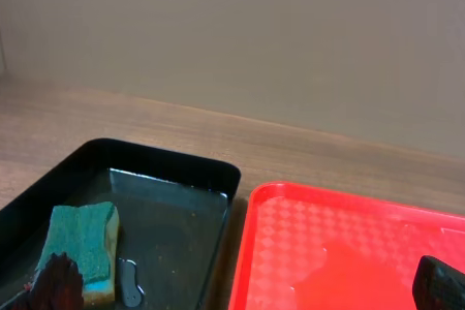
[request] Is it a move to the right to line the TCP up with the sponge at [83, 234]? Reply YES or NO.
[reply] NO
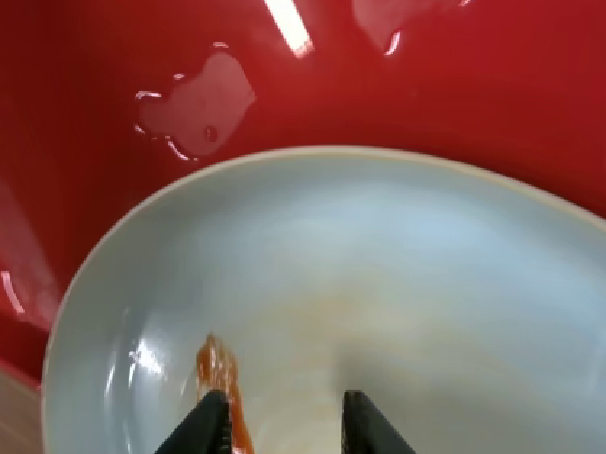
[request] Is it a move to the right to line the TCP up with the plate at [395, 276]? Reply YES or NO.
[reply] YES
